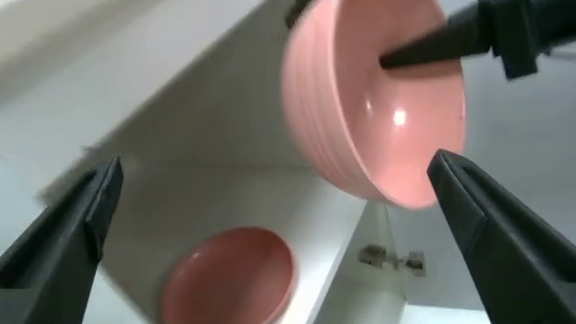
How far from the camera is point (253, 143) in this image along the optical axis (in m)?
0.629

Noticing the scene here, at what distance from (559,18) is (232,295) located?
0.389 m

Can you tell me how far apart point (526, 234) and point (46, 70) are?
0.189 meters

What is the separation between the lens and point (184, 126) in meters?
0.663

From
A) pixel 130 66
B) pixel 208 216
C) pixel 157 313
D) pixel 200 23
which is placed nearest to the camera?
pixel 130 66

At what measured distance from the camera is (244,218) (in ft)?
1.981

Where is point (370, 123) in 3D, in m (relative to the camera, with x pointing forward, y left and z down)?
(0.318, -0.061, -0.028)

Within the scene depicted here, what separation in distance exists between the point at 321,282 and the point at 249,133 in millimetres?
252

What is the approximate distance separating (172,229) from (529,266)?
58.6 cm

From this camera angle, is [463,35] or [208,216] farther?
[208,216]

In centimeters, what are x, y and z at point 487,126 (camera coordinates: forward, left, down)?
(49.1, -22.4, -3.9)

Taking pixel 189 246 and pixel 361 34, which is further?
pixel 189 246

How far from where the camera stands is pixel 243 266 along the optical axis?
1.646 ft

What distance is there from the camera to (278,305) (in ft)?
1.464

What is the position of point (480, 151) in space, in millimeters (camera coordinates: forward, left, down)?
(510, -227, -11)

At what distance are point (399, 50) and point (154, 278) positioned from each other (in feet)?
1.401

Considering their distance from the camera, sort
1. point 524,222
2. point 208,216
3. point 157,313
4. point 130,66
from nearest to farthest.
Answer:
point 524,222, point 130,66, point 157,313, point 208,216

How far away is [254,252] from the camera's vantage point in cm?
51.4

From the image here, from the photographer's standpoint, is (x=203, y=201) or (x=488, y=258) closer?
(x=488, y=258)

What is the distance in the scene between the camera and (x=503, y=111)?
18.83 inches

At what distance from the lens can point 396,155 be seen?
0.311m

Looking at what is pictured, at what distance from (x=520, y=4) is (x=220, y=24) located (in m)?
0.185

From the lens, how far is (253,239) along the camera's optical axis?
52.7cm
